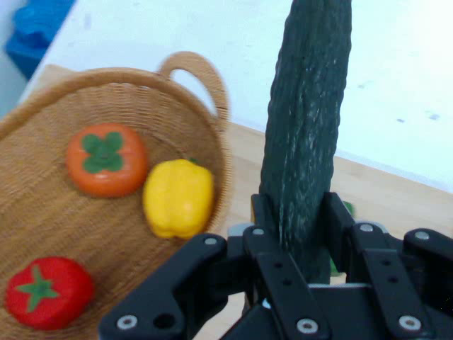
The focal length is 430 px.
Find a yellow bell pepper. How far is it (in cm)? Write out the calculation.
Pixel: (178, 197)
Opposite edges: (176, 237), (180, 159)
Size in the image = √((180 - 176)² + (237 - 159)²) = 78 px
Real size ≈ 8.4 cm
Depth = focal length · real size / size in the image = 430 · 8.4 / 78 = 46.3 cm
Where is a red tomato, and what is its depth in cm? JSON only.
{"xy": [43, 292], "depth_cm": 41.6}
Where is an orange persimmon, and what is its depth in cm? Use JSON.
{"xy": [107, 161], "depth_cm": 46.7}
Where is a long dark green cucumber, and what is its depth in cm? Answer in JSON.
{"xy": [308, 127], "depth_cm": 17.7}
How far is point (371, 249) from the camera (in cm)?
13.1
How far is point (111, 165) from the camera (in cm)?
46.6
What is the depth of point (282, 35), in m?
0.63
